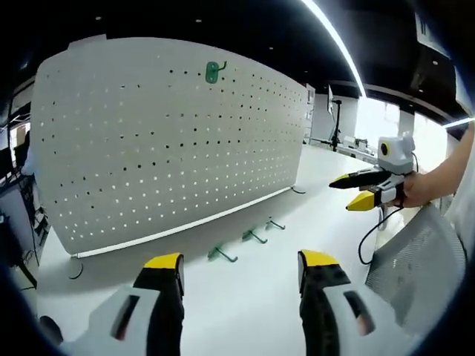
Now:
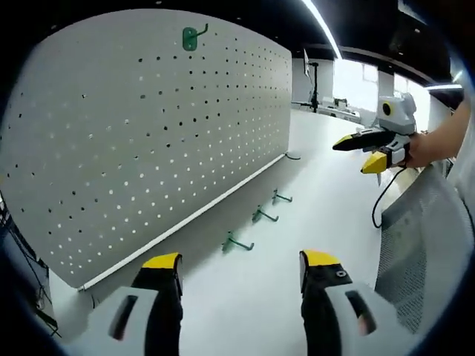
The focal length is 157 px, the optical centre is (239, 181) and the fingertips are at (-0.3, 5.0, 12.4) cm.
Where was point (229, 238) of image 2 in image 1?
[216, 248]
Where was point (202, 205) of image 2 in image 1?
[201, 217]
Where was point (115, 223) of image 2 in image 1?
[123, 210]
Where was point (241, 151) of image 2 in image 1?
[246, 177]
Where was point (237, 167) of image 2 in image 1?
[240, 190]
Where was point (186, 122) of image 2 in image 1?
[200, 143]
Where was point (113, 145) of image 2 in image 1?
[137, 148]
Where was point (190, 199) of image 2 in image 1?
[192, 209]
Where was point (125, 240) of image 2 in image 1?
[128, 227]
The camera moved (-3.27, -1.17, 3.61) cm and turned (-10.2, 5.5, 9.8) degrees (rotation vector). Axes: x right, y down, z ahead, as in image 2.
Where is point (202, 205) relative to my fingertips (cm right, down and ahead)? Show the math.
Match in image 1: (201, 217)
Lens distortion: too large to triangulate
Estimated depth ≈ 30.6 cm
Right of the camera ≈ -7.5 cm
Down from the camera ≈ 4.9 cm
Offset = (right, down, depth) − fingertips = (-7.5, 4.9, 30.6) − (-0.3, 5.0, 12.4) = (-7.2, -0.1, 18.2) cm
Between the fingers? no
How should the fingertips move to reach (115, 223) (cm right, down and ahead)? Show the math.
Match in image 1: (123, 210)
Lens distortion: too large to triangulate
Estimated depth ≈ 16.9 cm
Right of the camera ≈ -18.1 cm
Down from the camera ≈ 6.2 cm
Offset = (right, down, depth) − fingertips = (-18.1, 6.2, 16.9) − (-0.3, 5.0, 12.4) = (-17.8, 1.2, 4.5) cm
Between the fingers? no
